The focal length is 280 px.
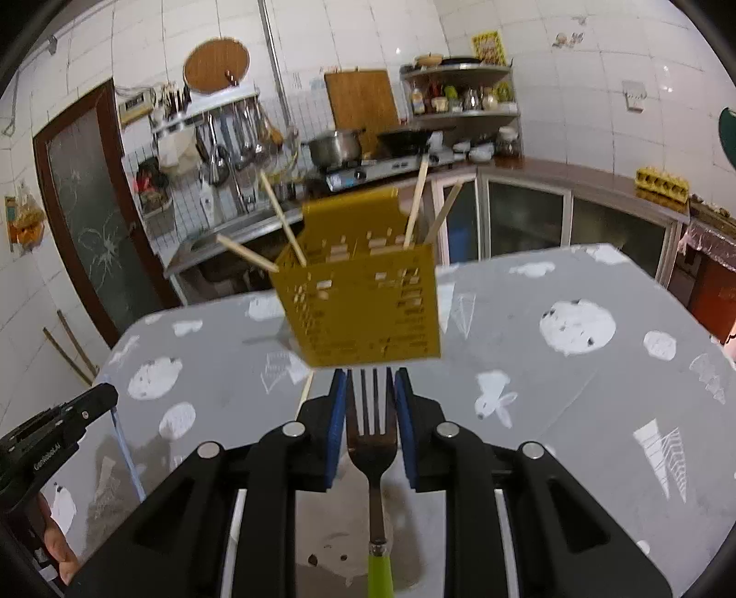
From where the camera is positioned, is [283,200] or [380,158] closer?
[283,200]

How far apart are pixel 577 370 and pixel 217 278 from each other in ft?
3.87

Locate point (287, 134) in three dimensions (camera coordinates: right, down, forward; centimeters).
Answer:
(-43.7, -89.6, 128.3)

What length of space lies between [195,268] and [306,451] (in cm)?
117.1

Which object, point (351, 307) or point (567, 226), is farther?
point (567, 226)

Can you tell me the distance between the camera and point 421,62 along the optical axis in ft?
4.18

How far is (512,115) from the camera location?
1.37m

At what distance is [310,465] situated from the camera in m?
0.07

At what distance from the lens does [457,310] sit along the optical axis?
0.35m

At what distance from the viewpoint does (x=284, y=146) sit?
133.2cm

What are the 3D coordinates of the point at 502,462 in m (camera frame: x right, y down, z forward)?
(0.038, 0.046, 0.066)

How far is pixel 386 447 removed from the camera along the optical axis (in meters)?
0.11

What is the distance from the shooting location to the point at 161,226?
1196 millimetres

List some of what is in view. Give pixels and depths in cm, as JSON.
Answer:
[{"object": "fork", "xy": [372, 441], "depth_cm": 10.8}, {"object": "yellow perforated utensil holder", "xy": [363, 308], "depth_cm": 27.0}]

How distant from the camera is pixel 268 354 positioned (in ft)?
1.14

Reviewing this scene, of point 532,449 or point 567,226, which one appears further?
point 567,226

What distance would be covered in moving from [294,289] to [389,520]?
217mm

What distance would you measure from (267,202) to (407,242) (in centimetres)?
132.8
